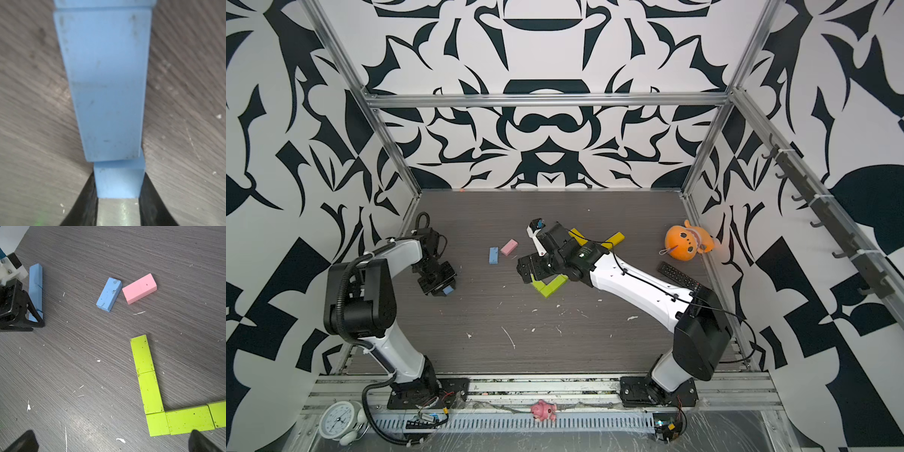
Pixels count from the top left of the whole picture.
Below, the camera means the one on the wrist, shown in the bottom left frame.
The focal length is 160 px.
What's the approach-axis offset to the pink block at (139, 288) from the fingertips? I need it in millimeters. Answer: about 247 mm
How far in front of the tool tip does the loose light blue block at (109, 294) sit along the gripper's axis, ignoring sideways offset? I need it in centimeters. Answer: about 26.2 cm
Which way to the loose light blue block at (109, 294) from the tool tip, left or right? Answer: left
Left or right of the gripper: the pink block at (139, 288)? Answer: right
